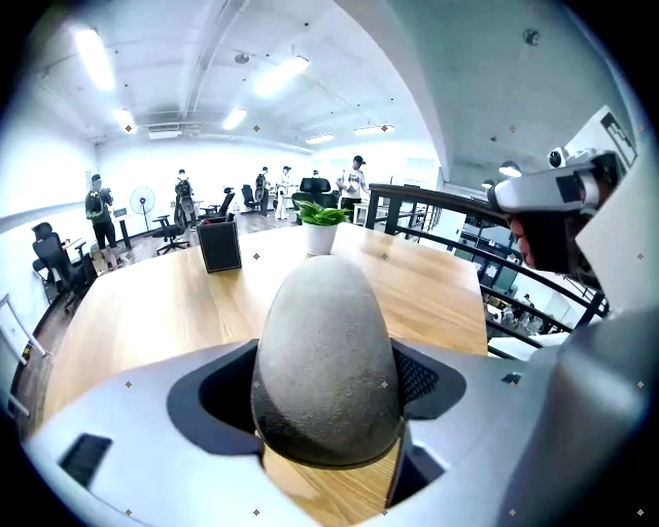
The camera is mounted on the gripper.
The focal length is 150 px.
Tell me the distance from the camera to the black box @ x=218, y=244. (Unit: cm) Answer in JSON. {"answer_cm": 31.3}
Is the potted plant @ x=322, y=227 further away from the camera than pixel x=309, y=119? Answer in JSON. {"answer": false}
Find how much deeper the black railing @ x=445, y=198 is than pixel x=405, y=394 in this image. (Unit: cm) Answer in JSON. {"answer_cm": 57.1}
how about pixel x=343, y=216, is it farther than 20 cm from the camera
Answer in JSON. {"answer": true}
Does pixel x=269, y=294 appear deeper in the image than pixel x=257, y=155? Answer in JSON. {"answer": false}
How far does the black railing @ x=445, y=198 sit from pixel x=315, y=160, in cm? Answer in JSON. {"answer_cm": 597.6}
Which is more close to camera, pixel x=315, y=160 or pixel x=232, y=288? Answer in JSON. {"answer": "pixel x=232, y=288"}
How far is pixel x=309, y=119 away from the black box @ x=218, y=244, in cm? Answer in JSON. {"answer_cm": 603.0}
